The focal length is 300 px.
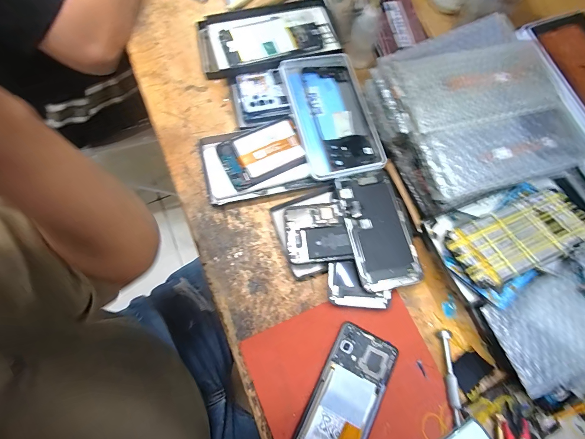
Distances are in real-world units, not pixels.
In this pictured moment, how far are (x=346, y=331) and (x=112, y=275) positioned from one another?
258 mm

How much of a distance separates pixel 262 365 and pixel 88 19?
1.582 feet

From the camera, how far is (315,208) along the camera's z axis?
0.383 meters

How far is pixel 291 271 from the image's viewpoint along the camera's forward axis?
37.2 centimetres

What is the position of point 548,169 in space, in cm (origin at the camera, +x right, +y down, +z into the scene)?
(27.1, -5.3, 31.3)

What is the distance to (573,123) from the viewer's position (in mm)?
323

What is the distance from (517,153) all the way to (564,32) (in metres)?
0.206

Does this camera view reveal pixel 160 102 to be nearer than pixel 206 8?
Yes

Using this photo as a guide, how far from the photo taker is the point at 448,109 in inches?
12.30

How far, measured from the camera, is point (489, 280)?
0.309 metres

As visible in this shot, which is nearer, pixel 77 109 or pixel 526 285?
pixel 526 285

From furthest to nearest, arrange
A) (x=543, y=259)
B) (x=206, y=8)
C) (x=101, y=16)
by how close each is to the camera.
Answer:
1. (x=206, y=8)
2. (x=101, y=16)
3. (x=543, y=259)

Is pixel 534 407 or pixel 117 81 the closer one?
pixel 534 407

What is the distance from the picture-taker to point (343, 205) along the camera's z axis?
14.99 inches

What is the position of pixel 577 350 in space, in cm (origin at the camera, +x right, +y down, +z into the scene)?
(29.5, 13.5, 30.5)

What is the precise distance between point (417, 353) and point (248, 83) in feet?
1.374

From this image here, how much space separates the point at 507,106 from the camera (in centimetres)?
31.7

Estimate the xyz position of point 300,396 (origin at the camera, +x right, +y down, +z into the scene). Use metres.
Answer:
(0.008, 0.196, 0.328)

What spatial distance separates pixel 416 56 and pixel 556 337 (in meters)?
0.334

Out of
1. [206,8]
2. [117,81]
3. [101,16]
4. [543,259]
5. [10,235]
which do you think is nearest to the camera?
[10,235]

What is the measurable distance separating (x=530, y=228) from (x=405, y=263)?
138mm

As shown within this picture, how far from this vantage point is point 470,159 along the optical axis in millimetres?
307

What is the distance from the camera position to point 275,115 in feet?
1.359
